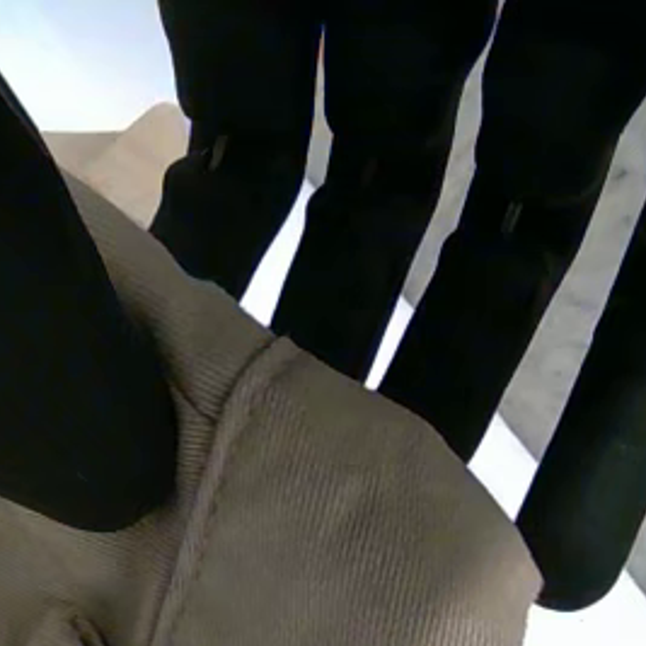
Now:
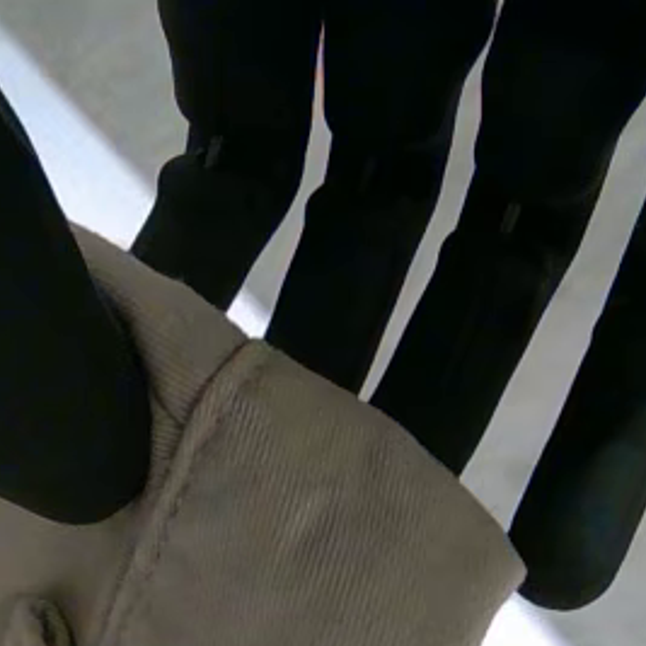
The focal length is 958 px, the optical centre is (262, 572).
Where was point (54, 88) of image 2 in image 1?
out of view
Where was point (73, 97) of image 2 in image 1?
out of view
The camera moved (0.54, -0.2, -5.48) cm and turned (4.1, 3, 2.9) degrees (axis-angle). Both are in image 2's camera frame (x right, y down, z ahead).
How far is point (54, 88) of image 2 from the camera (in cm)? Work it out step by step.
Same point in image 1: out of view, so can't triangulate
Estimated depth ≈ 83.4 cm
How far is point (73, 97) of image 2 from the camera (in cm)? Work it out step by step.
Same point in image 1: out of view, so can't triangulate
Estimated depth ≈ 83.2 cm
